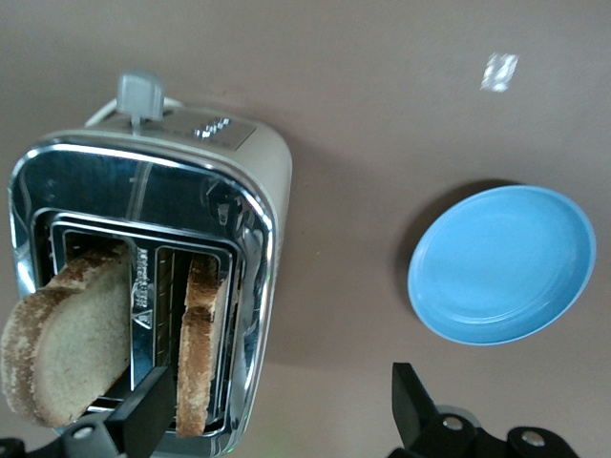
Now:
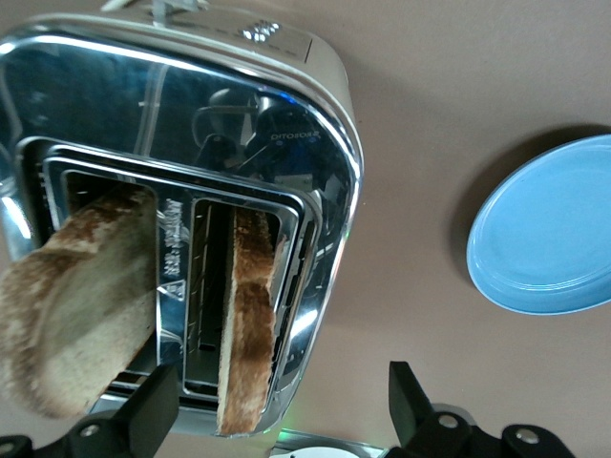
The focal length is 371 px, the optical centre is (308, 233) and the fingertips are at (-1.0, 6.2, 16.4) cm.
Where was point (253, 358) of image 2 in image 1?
[196, 359]
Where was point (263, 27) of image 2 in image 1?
[214, 124]
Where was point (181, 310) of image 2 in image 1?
[150, 337]
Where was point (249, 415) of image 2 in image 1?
[197, 411]
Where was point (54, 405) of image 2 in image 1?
[45, 412]
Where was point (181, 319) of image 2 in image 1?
[150, 344]
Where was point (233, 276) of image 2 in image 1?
[186, 303]
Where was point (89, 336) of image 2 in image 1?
[76, 357]
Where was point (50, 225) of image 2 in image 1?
[51, 273]
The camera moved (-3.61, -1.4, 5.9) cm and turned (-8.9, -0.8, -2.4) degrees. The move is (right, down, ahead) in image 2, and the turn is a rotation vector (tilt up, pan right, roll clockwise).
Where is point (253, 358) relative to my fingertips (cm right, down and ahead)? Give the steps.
Match in image 1: (196, 359)
Lens distortion: small
Without the rotation = (196, 359) rotated by (8.9, 0.8, 2.4) degrees = (202, 293)
Shift in y = 293 - 358 = -65 px
Pixels from centre = 293 - 233 = 60 px
Depth = (focal length × move down - pixels from centre × move ahead) / shift = (371 × (-1.4) - 60 × 5.9) / (-65) = (-519.4 - 354) / (-65) = -873.4 / (-65) = 13.4 cm
Right of the camera = (x - centre x) × depth / focal length = (253 - 308) × 13.4 / 371 = -2.0 cm
Down from the camera = (y - centre y) × depth / focal length = (358 - 233) × 13.4 / 371 = 4.5 cm
Offset = (right, down, depth) - fingertips = (-2.0, 4.5, 13.4) - (-1.0, 6.2, 16.4) = (-1.0, -1.7, -3.0) cm
Between the fingers? no
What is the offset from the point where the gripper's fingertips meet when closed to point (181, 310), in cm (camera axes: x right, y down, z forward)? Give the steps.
Match in image 1: (150, 337)
Lens distortion: small
Without the rotation = (150, 337) rotated by (8.9, 0.8, 2.4) degrees = (158, 270)
Shift in y = 270 - 310 = -40 px
Pixels from centre = 270 - 233 = 37 px
Depth = (focal length × move down - pixels from centre × move ahead) / shift = (371 × (-1.4) - 37 × 5.9) / (-40) = (-519.4 - 218.3) / (-40) = -737.7 / (-40) = 18.4 cm
Right of the camera = (x - centre x) × depth / focal length = (181 - 308) × 18.4 / 371 = -6.3 cm
Down from the camera = (y - centre y) × depth / focal length = (310 - 233) × 18.4 / 371 = 3.8 cm
Offset = (right, down, depth) - fingertips = (-6.3, 3.8, 18.4) - (-1.0, 6.2, 16.4) = (-5.3, -2.4, 2.0) cm
Between the fingers? no
